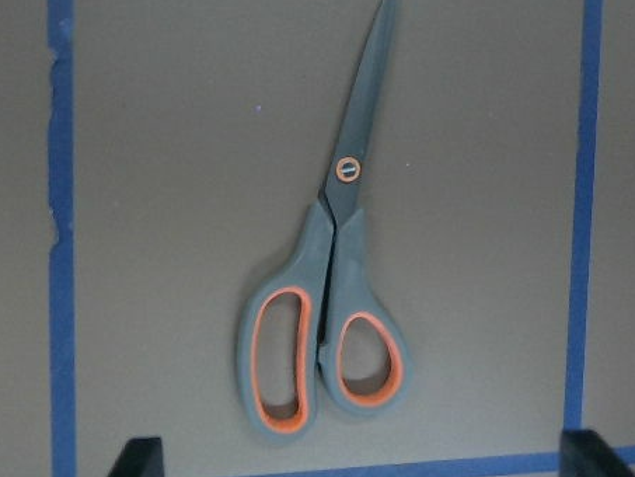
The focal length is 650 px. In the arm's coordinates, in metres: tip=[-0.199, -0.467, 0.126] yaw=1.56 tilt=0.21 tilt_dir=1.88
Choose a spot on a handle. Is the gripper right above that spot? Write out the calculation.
Handle: at (300, 278)
Spot straight below the gripper: (280, 330)
Gap right in the picture ≈ 0.009 m
Gap up in the picture ≈ 0.024 m
Picture right, in the arm's axes = (cos(yaw), sin(yaw)) = (cos(1.56), sin(1.56)) = (0.011, 1.000)
Picture up, in the arm's axes = (-sin(yaw), cos(yaw)) = (-1.000, 0.011)
Move = gap right × picture right + gap up × picture up = 0.009 × (0.011, 1.000) + 0.024 × (-1.000, 0.011) = (-0.024, 0.009) m
Goal = tip + move = (-0.199, -0.467) + (-0.024, 0.009) = (-0.223, -0.458) m
Length of the move = √((-0.024)² + 0.009²) = 0.026 m
Lined up (within 0.02 m)? 0.026 ≥ 0.02, so no
